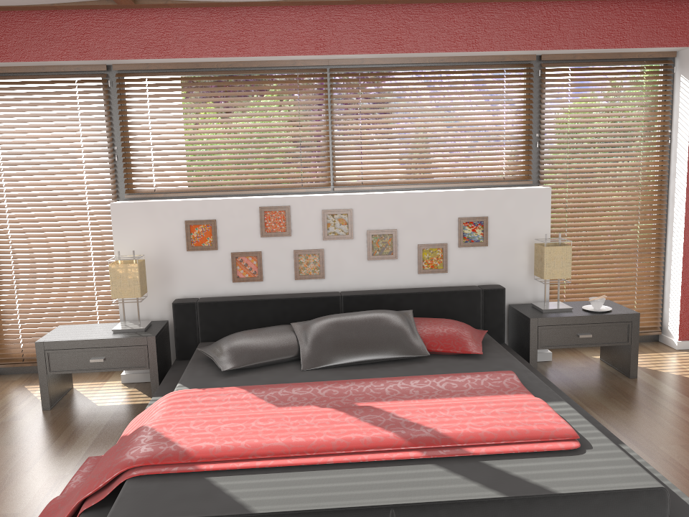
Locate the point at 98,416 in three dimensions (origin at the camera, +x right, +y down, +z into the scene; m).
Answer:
(-1.43, 0.91, 3.67)

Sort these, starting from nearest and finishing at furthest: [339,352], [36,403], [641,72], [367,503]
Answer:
[367,503]
[339,352]
[36,403]
[641,72]

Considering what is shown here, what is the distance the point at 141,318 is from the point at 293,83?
1888 millimetres

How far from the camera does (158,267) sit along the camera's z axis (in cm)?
415

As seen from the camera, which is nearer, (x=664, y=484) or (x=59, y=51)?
(x=664, y=484)

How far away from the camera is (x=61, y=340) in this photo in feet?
12.2

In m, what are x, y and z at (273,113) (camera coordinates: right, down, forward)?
(-0.49, -0.99, 4.35)

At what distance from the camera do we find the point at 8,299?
4.36 m

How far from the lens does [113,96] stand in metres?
4.27

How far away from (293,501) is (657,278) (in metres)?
3.68

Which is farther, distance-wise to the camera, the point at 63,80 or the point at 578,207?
the point at 578,207

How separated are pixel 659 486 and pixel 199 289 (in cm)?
293

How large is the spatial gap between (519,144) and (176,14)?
8.07 ft

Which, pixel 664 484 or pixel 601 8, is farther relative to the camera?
pixel 601 8

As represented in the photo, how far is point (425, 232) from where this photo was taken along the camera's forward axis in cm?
426

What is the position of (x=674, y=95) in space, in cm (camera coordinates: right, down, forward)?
(234, -115, 456)

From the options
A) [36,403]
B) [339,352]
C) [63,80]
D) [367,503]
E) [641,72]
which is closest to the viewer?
[367,503]

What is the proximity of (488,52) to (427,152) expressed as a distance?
762 mm

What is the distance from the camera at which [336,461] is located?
91.2 inches

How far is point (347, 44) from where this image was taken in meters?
4.14

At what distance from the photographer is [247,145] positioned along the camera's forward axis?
172 inches

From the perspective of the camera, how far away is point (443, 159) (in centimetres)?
448

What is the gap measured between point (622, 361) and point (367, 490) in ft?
8.62
